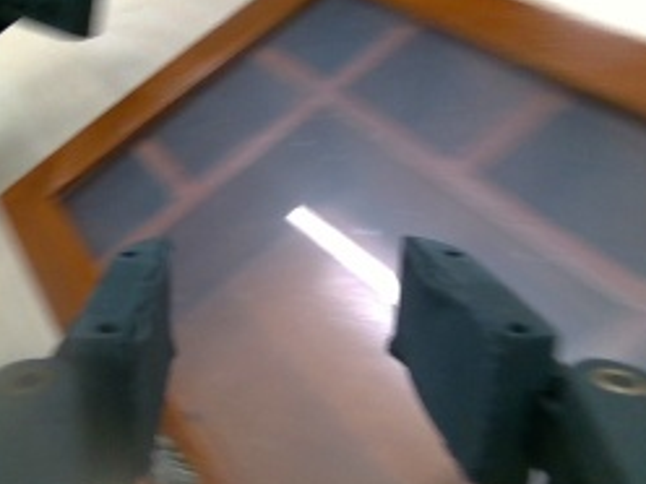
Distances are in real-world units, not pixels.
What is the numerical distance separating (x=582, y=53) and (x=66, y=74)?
30.9 cm

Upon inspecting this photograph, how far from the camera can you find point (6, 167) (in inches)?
13.08

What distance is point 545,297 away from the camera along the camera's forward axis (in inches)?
8.26

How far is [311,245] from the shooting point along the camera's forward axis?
0.804ft

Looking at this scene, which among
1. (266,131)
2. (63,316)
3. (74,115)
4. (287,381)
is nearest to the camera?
(287,381)

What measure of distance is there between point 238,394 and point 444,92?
0.17 metres

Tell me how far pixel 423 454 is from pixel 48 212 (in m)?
0.23

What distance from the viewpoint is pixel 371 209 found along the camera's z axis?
248mm

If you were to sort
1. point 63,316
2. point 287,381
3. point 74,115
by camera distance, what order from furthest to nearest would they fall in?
point 74,115 > point 63,316 > point 287,381

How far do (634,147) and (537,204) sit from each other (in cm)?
4.2

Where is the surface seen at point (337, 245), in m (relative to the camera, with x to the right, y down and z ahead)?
(0.005, 0.002, 0.242)

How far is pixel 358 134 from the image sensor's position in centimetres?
27.2

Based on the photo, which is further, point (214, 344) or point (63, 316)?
point (63, 316)

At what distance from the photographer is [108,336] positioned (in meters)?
0.07

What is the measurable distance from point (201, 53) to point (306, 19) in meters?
0.07

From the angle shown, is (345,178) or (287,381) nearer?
(287,381)

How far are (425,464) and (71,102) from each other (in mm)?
303

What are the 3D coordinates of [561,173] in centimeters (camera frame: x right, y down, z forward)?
(9.1, -2.7, 23.6)

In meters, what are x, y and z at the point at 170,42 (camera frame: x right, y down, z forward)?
(-0.099, -0.130, 0.358)

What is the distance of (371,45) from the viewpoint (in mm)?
303

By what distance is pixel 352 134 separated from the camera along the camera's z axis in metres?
0.27

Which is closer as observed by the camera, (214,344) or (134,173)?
(214,344)

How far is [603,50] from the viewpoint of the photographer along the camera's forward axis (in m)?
0.26
